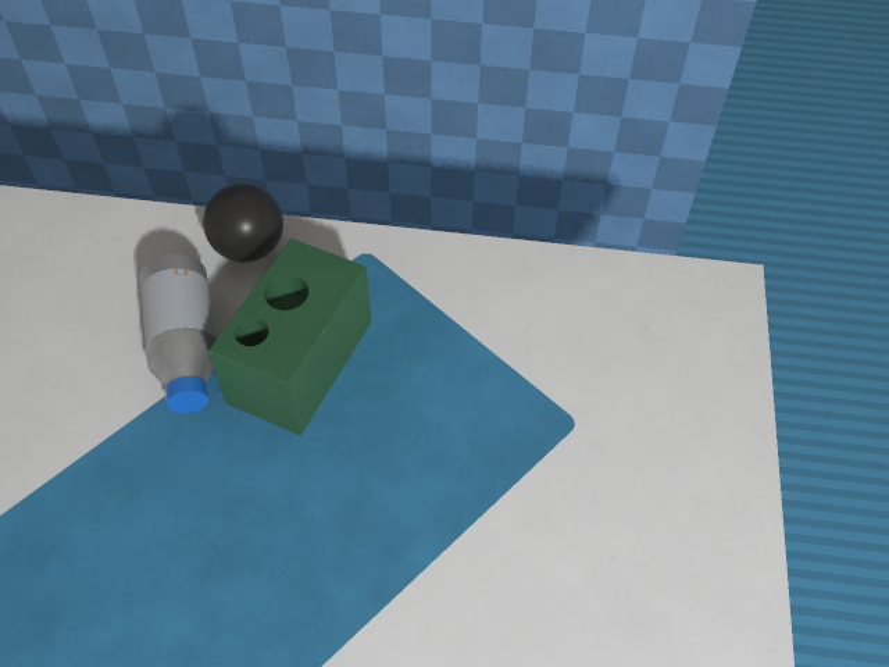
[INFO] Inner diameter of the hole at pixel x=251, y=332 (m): 0.025 m
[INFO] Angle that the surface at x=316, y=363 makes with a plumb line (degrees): 0 degrees
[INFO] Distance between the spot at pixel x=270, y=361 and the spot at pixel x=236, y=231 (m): 0.149 m
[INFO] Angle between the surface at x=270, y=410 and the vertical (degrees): 0 degrees
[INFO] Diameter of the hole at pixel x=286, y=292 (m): 0.033 m
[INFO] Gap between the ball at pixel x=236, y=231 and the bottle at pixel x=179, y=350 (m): 0.020 m
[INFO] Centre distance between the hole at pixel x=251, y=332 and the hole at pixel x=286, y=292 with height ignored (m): 0.043 m
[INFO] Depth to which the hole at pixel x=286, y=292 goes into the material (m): 0.024 m
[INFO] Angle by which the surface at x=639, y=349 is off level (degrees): 0 degrees
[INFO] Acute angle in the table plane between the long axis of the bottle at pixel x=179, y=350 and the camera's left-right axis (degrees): 76 degrees
